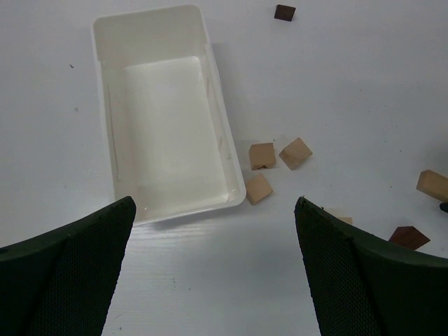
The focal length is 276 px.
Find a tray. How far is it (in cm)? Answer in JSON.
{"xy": [147, 17], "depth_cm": 35.3}
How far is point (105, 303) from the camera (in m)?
0.11
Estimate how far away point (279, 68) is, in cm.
43.7
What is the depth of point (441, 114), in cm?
43.2
